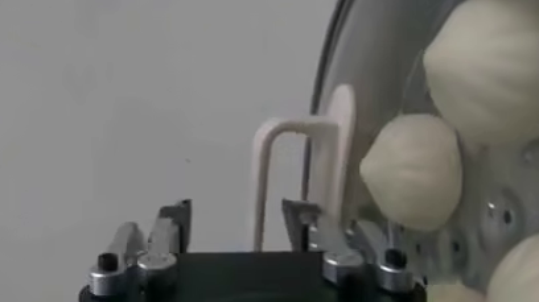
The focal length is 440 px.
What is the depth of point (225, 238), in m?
0.57
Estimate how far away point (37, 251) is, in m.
0.57
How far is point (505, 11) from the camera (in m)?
0.19
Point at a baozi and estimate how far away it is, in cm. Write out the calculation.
Pixel: (410, 168)
Edges: (410, 115), (410, 227)
Apparent size = 227 - 115 = 112 px
True size ~ 7.0 cm
Depth = focal length * true size / apparent size = 440 * 7.0 / 112 = 27.5 cm
